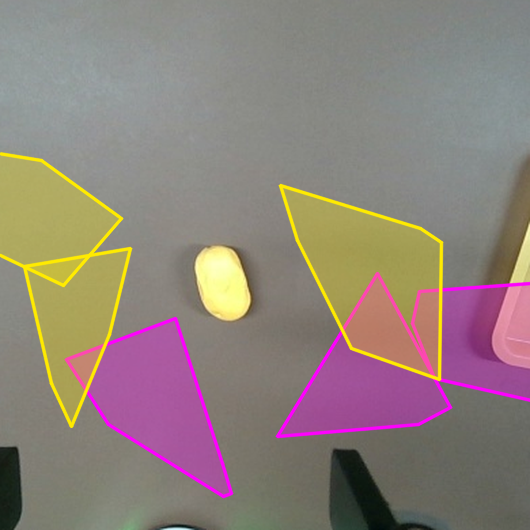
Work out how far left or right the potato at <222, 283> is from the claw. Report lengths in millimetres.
24 millimetres to the right
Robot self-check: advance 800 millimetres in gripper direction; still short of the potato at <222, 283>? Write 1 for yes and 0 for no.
0
